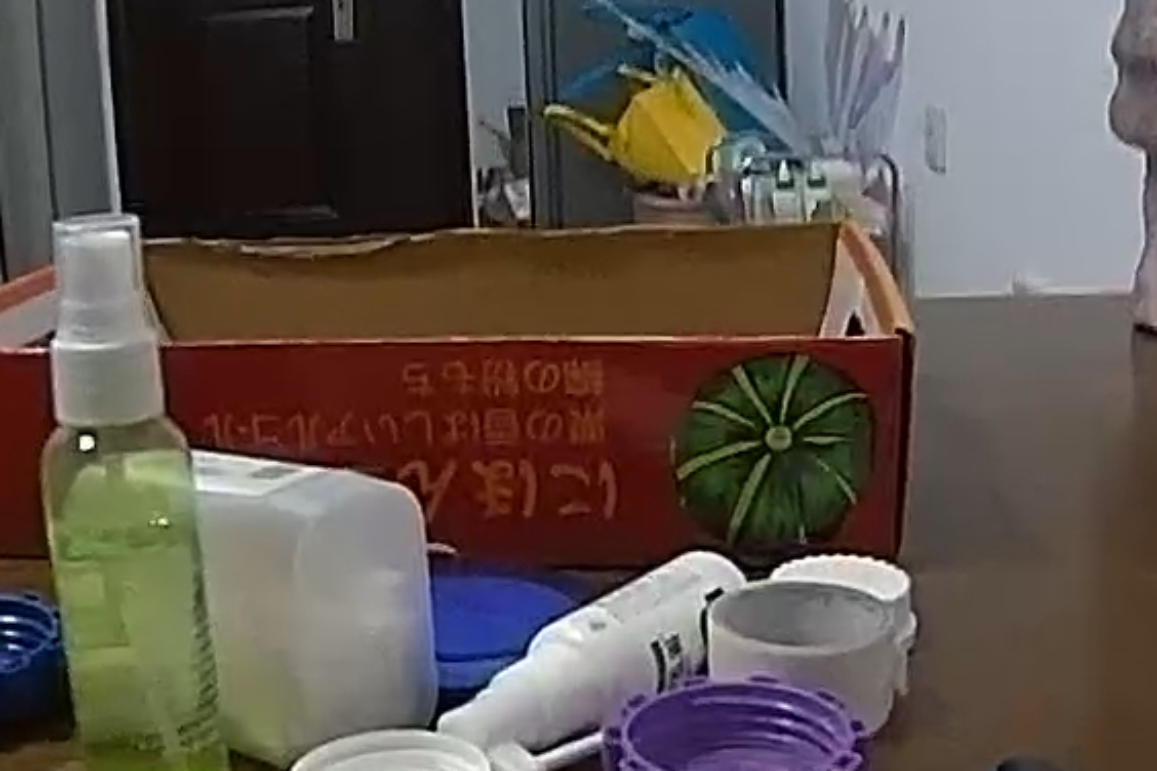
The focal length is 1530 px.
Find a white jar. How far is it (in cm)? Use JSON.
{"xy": [803, 632], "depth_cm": 35.8}
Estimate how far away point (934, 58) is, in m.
2.051
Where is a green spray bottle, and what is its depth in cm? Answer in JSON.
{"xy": [132, 571], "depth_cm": 30.8}
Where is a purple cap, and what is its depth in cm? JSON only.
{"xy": [731, 759], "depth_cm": 29.7}
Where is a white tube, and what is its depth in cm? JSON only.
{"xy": [608, 642], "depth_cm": 34.6}
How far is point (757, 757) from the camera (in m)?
0.297
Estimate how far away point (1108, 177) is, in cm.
141.9
